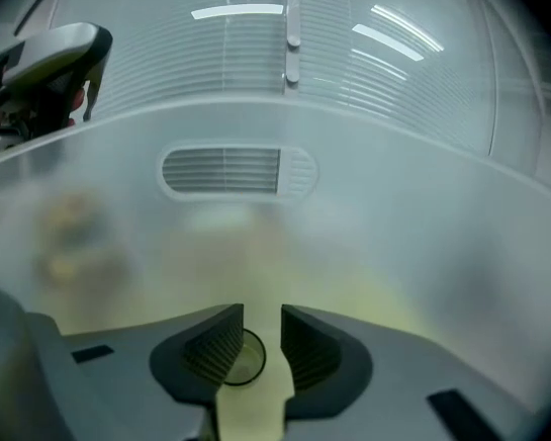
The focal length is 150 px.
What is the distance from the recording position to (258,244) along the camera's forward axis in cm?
43.1

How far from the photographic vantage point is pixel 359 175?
44.2 centimetres

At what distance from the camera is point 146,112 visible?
11.94 inches

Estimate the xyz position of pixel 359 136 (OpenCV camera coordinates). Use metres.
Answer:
(0.244, -0.244, 0.390)

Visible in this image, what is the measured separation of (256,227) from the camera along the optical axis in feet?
1.385

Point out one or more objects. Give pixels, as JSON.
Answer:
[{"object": "cup", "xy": [241, 359]}]

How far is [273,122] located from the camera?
14.44 inches

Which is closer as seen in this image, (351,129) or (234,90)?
(234,90)

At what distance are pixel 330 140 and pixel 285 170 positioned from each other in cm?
15.5

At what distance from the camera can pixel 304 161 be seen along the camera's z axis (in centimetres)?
41.2

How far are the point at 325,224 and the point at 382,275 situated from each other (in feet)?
1.114

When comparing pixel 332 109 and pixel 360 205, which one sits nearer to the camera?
pixel 332 109

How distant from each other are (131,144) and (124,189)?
15.0cm

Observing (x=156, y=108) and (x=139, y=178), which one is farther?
(x=139, y=178)

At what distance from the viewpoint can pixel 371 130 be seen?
0.382 metres

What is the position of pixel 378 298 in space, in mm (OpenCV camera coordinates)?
(426, 309, 520)

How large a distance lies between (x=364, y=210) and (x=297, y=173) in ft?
0.813

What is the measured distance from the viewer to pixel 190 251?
0.411 metres
